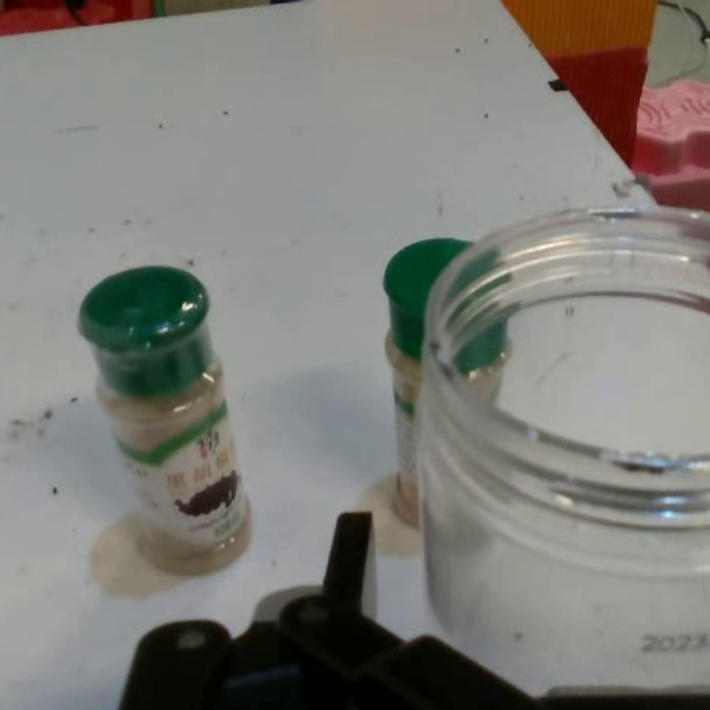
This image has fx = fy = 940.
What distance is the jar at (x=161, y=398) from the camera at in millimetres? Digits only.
272
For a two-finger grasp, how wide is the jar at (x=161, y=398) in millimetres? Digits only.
33
